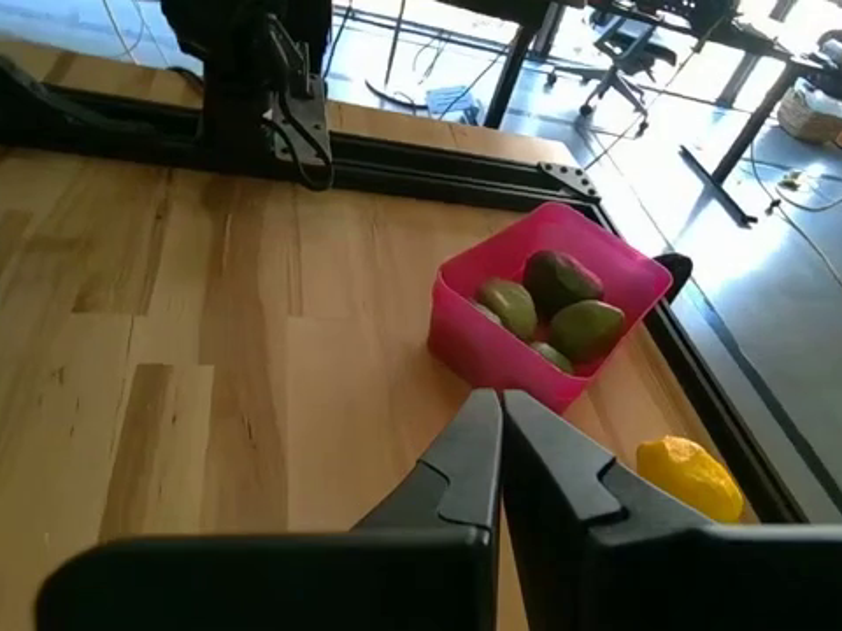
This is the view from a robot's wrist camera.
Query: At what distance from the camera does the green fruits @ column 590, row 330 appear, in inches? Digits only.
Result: 16.4
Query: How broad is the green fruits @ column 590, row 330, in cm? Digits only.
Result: 4.9
